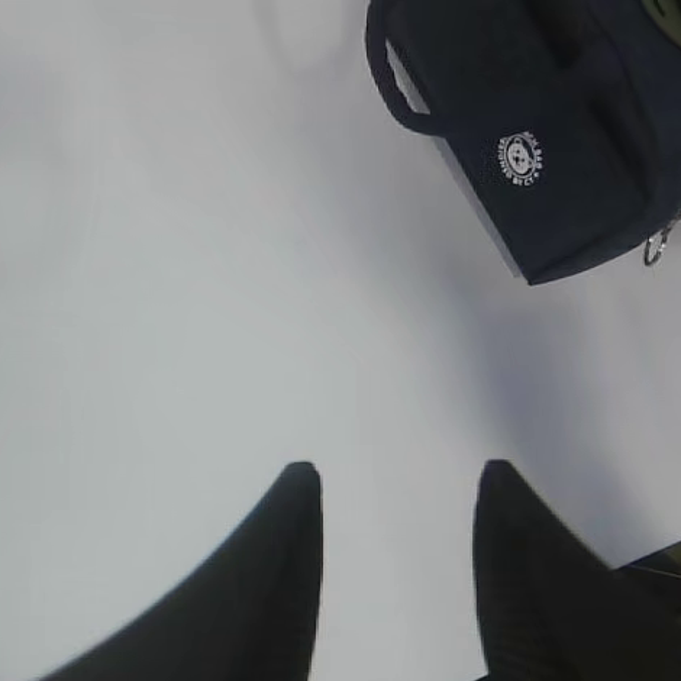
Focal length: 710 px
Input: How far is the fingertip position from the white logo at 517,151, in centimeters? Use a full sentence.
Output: The gap between the jaw tips and the white logo at 517,151 is about 33.7 cm.
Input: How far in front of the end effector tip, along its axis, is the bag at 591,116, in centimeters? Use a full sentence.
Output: Along the gripper's pointing direction, the bag at 591,116 lies ahead of the fingertips by 27.2 cm.
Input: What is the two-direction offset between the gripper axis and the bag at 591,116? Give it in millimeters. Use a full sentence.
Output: The in-plane displacement from the gripper axis to the bag at 591,116 amounts to 98 mm to the right and 44 mm up.
